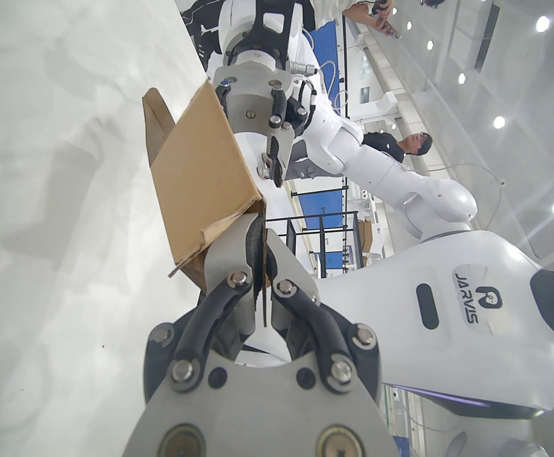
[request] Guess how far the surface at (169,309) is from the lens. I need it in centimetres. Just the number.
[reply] 33.7
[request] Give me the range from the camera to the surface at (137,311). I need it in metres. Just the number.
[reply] 0.278
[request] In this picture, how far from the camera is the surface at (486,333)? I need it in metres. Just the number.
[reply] 0.247
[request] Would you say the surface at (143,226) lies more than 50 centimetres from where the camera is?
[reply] nope
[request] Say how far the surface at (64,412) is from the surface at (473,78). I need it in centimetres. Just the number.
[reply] 549.3
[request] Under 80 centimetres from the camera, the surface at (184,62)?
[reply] yep
